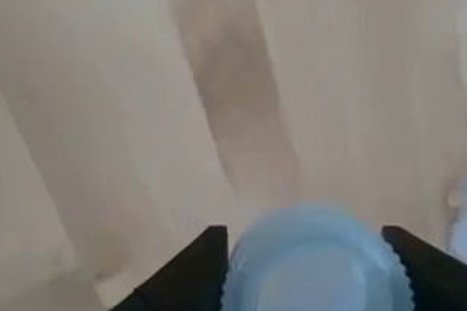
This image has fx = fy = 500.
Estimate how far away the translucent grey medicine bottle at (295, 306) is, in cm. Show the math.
True size ≈ 3.2 cm
Edge pixels: (223, 306), (413, 306)
Size in pixels = 413 − 223 = 190 px
Depth = focal length × true size / size in pixels = 500 × 3.2 / 190 = 8.4 cm
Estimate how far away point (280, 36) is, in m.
0.30
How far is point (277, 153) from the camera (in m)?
0.32
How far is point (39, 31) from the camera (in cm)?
24.3
